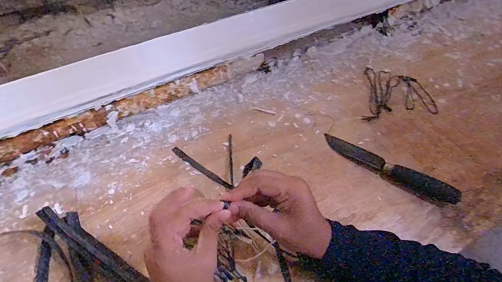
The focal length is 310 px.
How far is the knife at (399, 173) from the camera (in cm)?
49.9
